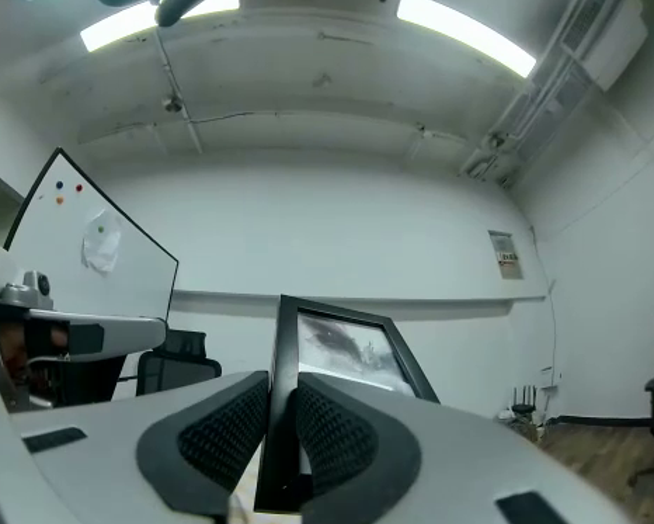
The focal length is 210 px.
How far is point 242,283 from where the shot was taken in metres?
1.48

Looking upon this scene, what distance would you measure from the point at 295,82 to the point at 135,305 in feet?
7.30

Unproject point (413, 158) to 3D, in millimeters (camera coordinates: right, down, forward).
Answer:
(930, -1083, 2105)

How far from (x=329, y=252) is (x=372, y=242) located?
0.38 metres

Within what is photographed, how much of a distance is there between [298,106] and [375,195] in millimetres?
1108

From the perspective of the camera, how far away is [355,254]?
1707mm

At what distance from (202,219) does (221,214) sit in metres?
0.17

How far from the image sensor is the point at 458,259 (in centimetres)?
185.5

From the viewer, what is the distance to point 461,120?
1.96 m

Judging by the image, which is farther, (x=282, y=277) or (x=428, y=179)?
(x=428, y=179)

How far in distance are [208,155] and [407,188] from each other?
2.13 meters

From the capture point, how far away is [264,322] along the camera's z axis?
5.045ft

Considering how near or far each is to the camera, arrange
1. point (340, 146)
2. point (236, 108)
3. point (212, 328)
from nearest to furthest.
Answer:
point (212, 328), point (236, 108), point (340, 146)

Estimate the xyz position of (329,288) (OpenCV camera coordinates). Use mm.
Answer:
(18, 196, 1566)

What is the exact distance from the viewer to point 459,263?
1841 mm

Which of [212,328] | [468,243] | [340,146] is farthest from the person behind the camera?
[340,146]

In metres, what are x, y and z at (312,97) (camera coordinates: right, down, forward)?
(-0.087, -1.596, 1.787)

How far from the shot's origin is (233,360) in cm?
139.2

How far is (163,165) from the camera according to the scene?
1.83 m

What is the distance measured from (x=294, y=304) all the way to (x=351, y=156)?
7.638 ft

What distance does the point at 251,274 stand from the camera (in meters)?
1.52

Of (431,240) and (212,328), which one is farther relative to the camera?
(431,240)

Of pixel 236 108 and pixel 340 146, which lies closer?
pixel 236 108
